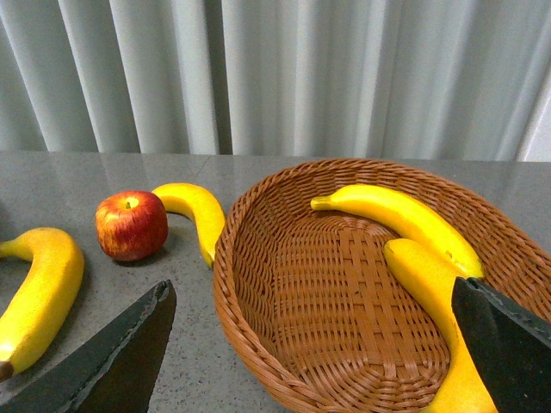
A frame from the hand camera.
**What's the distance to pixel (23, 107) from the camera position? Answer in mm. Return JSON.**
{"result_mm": 645}

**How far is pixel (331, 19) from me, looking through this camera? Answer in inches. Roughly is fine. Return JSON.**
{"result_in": 21}

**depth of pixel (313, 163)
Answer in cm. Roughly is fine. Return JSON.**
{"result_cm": 41}

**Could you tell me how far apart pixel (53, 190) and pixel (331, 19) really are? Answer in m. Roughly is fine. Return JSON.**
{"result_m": 0.50}

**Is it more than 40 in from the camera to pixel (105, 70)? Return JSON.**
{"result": false}

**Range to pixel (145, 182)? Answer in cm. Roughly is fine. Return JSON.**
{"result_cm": 53}

